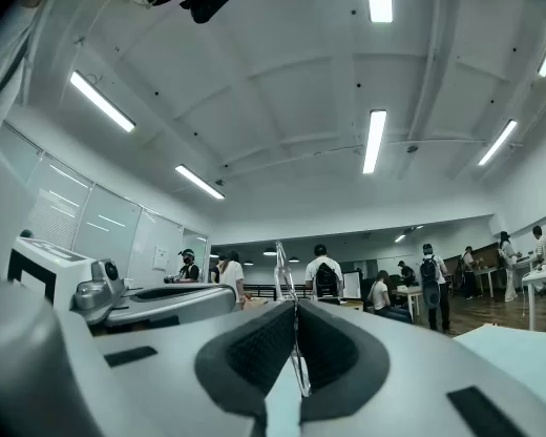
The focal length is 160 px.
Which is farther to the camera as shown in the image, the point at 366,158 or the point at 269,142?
the point at 269,142

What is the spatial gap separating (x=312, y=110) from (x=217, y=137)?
6.621 ft

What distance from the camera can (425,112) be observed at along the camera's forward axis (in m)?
1.730

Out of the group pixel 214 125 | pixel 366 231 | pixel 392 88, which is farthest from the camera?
pixel 366 231

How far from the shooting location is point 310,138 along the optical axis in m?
3.041

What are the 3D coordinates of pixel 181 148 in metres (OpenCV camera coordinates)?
(-2.192, -1.634, 3.410)

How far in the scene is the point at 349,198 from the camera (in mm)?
3714

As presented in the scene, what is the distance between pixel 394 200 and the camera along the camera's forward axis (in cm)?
325.8

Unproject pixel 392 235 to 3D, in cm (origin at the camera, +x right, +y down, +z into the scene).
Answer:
(372.4, 53.0, 412.5)

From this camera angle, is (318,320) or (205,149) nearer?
(318,320)

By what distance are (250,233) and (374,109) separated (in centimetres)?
384.2

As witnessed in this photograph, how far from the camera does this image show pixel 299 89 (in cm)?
219.2

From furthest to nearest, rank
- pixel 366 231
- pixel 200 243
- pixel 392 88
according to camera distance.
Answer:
pixel 200 243 → pixel 366 231 → pixel 392 88

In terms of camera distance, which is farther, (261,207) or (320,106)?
(261,207)

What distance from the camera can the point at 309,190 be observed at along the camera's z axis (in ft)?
13.679

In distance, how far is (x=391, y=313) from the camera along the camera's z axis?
1756 millimetres

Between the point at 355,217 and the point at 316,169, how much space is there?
155.0cm

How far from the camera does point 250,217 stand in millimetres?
4523

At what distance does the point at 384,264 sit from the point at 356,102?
431.2 cm

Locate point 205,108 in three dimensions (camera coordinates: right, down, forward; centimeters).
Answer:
(-131.8, -204.4, 260.3)

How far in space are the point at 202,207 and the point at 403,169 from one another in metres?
5.641

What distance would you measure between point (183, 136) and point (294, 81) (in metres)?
2.556

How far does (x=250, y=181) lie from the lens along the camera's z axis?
14.527 feet
